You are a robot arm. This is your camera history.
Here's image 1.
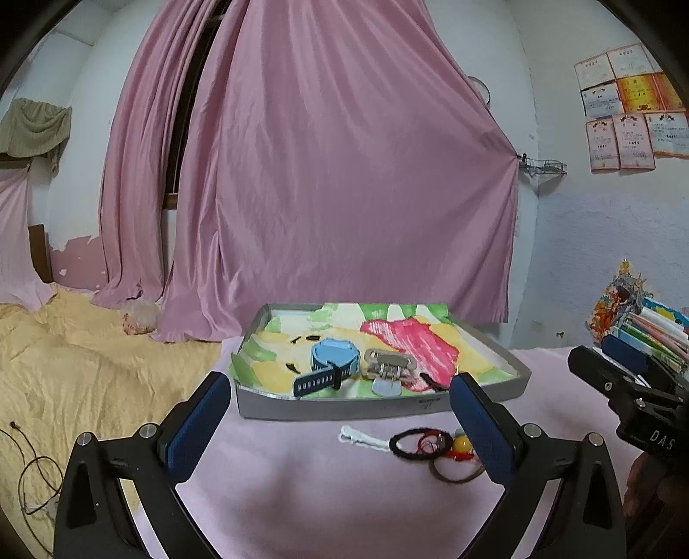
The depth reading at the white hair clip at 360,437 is 21 cm.
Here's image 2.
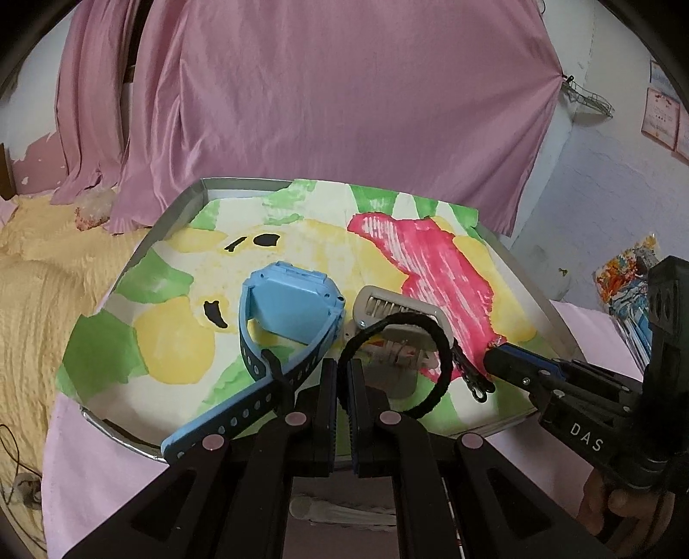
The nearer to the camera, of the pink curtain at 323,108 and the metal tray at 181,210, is the metal tray.
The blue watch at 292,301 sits 13 cm from the camera.
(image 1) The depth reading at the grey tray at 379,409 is 23 cm.
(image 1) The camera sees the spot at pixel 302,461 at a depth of 18 cm.
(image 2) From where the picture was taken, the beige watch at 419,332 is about 13 cm away.
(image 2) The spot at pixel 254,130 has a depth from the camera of 65 cm.
